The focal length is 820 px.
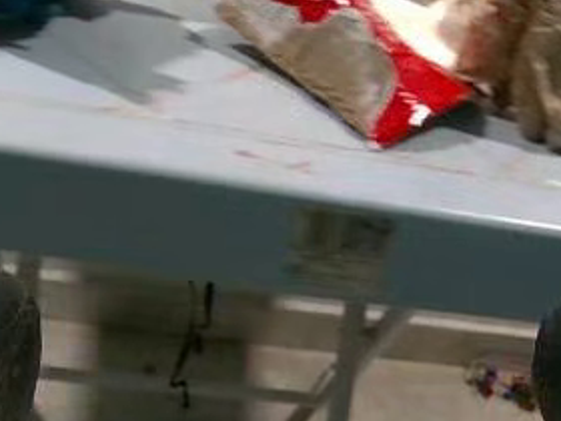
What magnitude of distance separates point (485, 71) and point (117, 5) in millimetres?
175

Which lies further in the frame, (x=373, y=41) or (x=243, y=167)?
(x=373, y=41)

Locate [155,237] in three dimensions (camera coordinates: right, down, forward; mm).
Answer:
(-44, 10, 280)

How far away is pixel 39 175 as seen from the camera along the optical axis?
0.264 metres

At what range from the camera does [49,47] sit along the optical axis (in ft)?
1.091

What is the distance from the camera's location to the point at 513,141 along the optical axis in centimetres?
35.4

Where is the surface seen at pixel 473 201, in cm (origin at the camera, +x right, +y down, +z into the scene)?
(7.0, -0.3, 29.8)

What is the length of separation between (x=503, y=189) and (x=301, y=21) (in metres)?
0.114

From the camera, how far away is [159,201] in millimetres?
273

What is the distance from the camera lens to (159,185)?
0.888ft

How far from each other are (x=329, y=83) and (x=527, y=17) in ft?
0.282

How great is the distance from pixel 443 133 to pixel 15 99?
0.570ft

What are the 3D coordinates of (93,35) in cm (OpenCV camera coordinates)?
(-8.2, -7.7, 35.4)

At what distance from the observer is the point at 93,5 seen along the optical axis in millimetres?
383

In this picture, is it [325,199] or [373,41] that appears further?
[373,41]

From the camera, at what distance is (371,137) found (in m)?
0.319

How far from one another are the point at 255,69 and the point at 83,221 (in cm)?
12.2

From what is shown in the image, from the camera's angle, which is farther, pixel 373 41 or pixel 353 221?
pixel 373 41

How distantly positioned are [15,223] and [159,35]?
0.134 m

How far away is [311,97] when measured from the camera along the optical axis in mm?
346

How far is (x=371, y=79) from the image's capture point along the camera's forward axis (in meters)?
0.330
